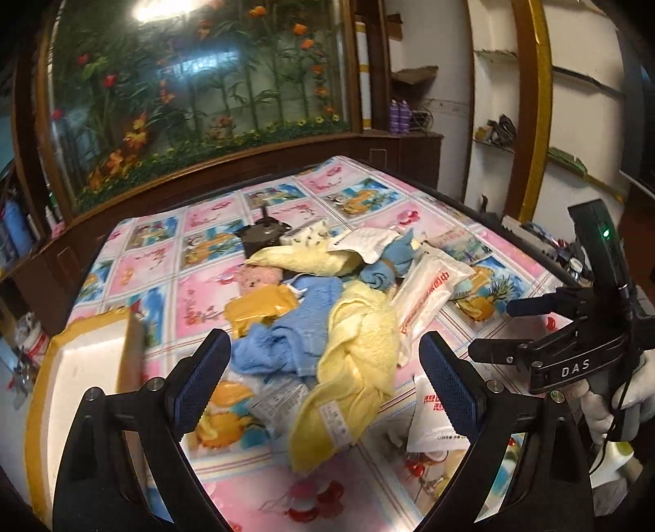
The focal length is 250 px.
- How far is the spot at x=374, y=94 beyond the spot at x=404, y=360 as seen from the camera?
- 111.9 centimetres, approximately.
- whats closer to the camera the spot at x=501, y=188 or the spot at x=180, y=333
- The spot at x=180, y=333 is nearer the lens.
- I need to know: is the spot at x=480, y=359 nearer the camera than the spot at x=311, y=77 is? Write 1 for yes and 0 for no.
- 1
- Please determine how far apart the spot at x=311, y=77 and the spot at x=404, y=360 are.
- About 149.9 centimetres apart.
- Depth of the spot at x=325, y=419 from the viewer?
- The camera is 14.3 centimetres from the spot at x=325, y=419.
